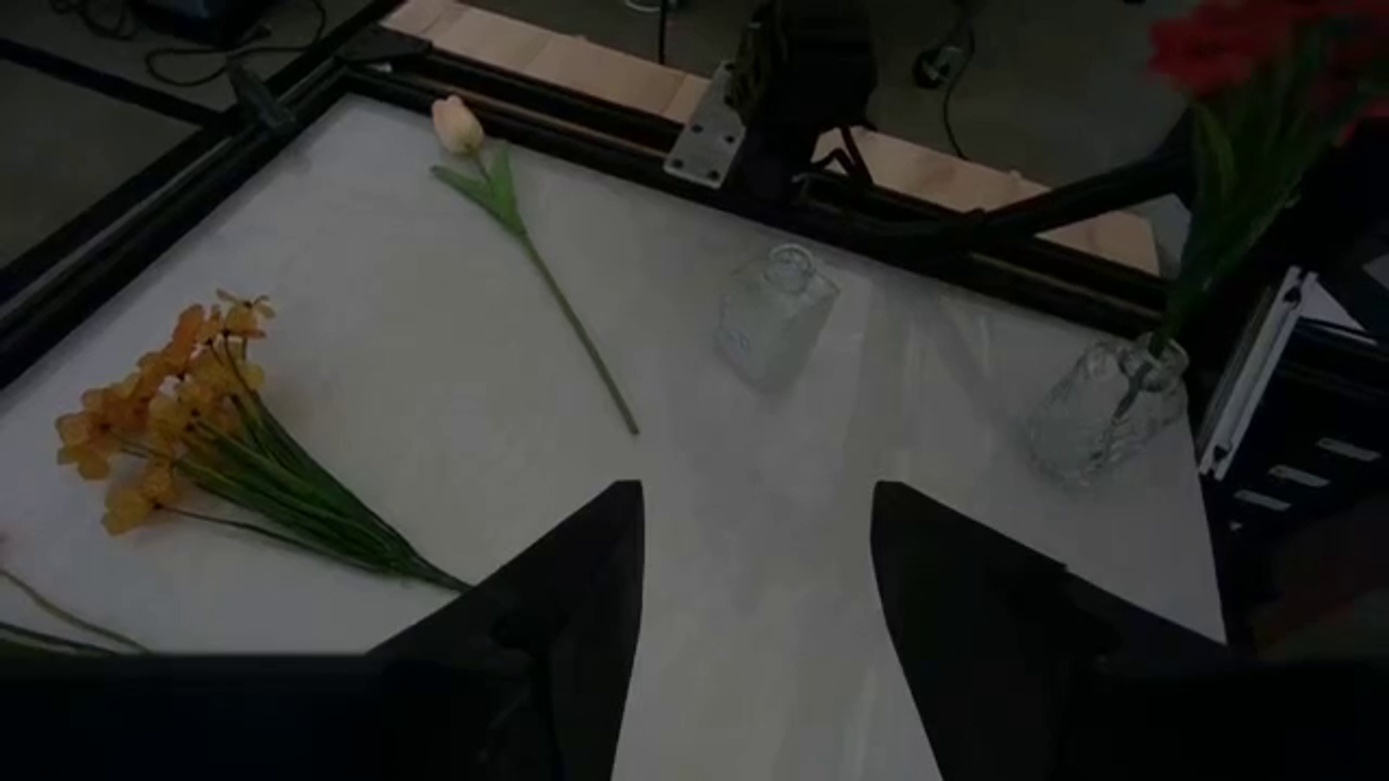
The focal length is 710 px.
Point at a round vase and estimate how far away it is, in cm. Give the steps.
Pixel: (1107, 402)
Endpoints: (1034, 458), (1182, 348)
Size in pixels = sqrt((1182 - 1034)**2 + (458 - 348)**2) = 184 px
Real size ~ 11.2 cm
Depth = focal length * real size / size in pixels = 710 * 11.2 / 184 = 43.2 cm
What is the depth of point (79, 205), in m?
1.572
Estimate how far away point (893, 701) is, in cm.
37.2
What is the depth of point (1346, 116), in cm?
30.5
